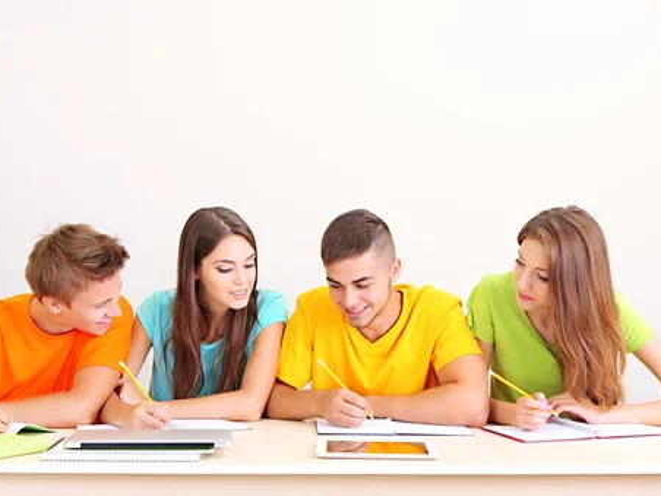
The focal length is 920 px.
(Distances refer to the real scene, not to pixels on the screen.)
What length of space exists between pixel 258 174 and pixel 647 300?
5.05 feet

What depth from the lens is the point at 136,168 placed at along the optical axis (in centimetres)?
339

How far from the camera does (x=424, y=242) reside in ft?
11.4

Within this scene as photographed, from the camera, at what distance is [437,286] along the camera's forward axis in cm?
347

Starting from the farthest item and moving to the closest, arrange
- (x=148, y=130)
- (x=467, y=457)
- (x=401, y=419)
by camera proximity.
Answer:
1. (x=148, y=130)
2. (x=401, y=419)
3. (x=467, y=457)

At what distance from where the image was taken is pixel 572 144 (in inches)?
139

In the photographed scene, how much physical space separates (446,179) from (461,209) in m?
0.13

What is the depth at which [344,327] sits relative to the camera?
2356 millimetres

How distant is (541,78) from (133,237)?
64.9 inches

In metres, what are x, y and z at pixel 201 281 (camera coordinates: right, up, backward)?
(-0.34, -0.09, -2.41)

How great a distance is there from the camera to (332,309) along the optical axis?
93.9 inches

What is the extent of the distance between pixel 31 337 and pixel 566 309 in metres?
1.30

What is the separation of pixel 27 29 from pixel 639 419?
8.29ft

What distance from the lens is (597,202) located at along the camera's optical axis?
3.51m

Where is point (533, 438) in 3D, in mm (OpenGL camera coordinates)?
(416, -391, -1920)

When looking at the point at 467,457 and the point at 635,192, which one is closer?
the point at 467,457

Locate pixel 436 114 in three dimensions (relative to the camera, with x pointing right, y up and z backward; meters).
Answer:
(0.40, 0.50, -3.49)

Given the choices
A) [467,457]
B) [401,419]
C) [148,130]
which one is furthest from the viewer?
[148,130]

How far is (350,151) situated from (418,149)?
259mm

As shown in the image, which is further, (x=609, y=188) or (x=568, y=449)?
(x=609, y=188)

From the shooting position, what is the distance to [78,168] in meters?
3.37

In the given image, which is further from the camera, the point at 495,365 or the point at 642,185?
the point at 642,185

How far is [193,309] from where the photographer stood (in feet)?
7.79
